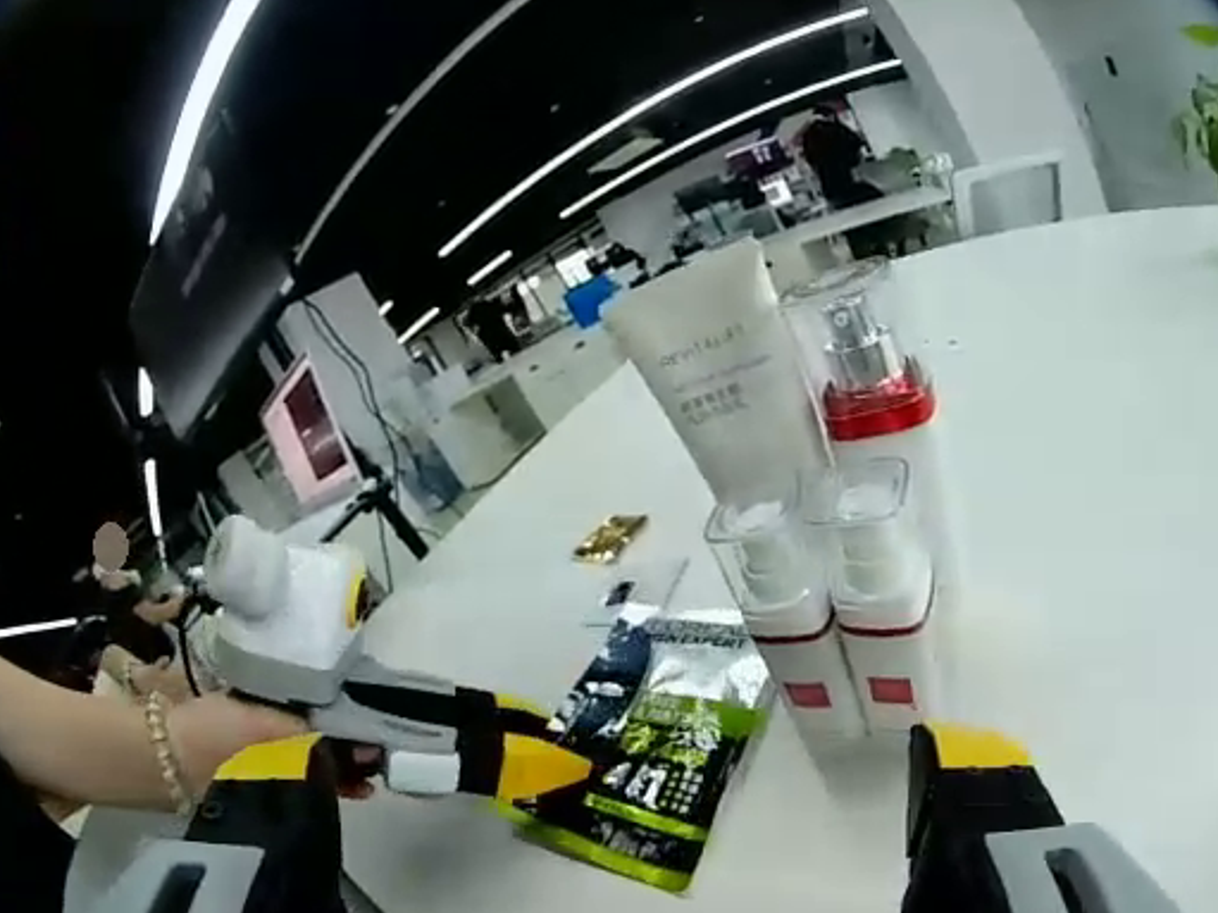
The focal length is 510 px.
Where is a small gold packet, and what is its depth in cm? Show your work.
Position in the image: (613, 535)
Edges: (587, 561), (633, 515)
Span in the image = sqrt((633 - 587)^2 + (561 - 515)^2) = 65 px
Real span: about 6.1 cm
Depth = focal length * real span / span in the image = 510 * 6.1 / 65 = 47.9 cm
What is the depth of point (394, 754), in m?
0.184
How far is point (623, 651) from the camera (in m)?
0.315
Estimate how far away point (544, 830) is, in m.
0.221
